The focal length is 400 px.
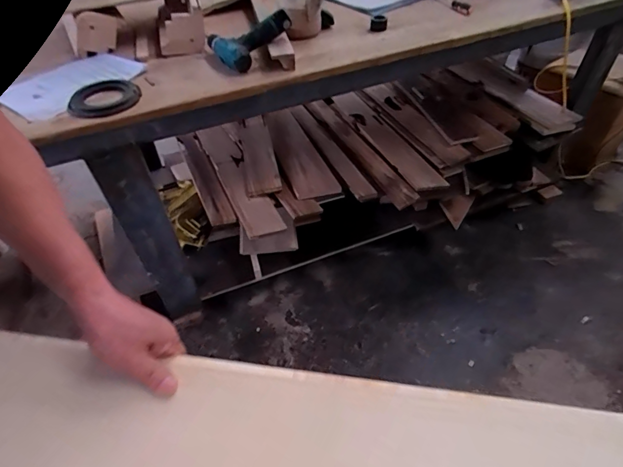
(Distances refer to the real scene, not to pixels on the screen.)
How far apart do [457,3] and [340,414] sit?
117.8cm

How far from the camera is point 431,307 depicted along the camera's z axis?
4.753 ft

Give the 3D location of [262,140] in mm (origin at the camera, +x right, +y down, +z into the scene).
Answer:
(-165, -312, 1332)

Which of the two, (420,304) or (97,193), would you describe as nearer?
(97,193)

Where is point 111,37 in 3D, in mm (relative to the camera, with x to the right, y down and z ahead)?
(-516, -507, 1029)

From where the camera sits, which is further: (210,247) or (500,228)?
(500,228)

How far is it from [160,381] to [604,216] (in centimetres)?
190.2

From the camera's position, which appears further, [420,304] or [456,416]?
[420,304]

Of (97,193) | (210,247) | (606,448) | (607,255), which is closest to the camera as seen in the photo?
(606,448)

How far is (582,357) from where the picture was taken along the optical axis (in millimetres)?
1297

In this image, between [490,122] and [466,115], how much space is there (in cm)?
8.7

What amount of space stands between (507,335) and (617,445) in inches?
41.52

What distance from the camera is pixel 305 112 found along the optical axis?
1501mm

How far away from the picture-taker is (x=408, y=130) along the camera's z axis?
143.2 cm

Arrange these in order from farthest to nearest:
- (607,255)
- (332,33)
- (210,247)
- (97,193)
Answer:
1. (607,255)
2. (210,247)
3. (332,33)
4. (97,193)

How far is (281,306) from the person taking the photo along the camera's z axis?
1.428 metres

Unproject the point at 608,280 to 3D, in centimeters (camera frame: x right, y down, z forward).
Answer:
(111.4, 17.5, 149.4)

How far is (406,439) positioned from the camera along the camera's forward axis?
0.387m

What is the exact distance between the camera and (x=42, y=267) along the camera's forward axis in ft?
1.325

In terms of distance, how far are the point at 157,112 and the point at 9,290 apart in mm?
1106

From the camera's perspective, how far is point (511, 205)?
175.7 centimetres

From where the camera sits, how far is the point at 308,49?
1.060 metres

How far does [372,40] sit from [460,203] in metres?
0.688
